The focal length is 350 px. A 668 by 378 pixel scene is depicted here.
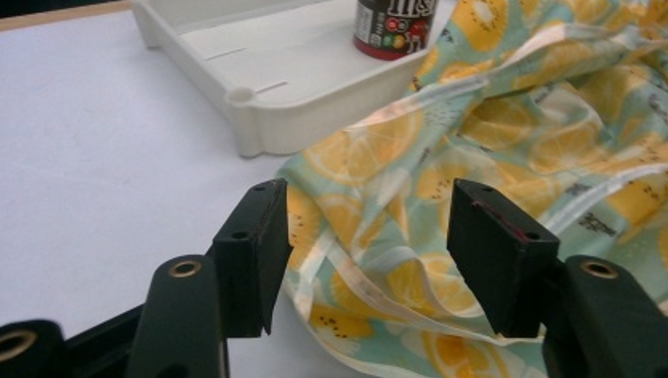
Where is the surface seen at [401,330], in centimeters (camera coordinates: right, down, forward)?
(2.7, 5.7, 13.8)

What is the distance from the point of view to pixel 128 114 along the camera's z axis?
0.226 metres

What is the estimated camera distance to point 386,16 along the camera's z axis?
0.264m

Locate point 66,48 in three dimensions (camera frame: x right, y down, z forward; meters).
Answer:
(-0.216, -0.113, 0.280)

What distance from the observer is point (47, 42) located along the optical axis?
0.285m

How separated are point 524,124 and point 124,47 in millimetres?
309

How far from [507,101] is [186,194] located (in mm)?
195

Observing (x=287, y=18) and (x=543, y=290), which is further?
(x=287, y=18)

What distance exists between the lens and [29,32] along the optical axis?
0.295m

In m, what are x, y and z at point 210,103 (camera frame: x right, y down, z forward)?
(-0.084, -0.059, 0.238)

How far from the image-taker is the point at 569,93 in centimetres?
21.0

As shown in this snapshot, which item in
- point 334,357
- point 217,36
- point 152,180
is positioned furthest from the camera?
point 217,36

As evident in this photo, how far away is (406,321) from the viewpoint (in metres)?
0.129

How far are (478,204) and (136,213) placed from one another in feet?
0.528

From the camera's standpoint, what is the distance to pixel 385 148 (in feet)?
0.526

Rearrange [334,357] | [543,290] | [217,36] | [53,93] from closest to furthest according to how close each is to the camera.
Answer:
[543,290]
[334,357]
[53,93]
[217,36]

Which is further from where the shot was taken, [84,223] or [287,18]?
[287,18]

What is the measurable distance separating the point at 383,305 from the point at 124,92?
229mm

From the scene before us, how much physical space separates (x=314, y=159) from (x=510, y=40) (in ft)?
0.553

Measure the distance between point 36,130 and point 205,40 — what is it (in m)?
0.143

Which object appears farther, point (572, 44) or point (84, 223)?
point (572, 44)

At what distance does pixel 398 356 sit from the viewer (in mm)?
131

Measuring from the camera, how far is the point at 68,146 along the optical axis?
0.204 metres
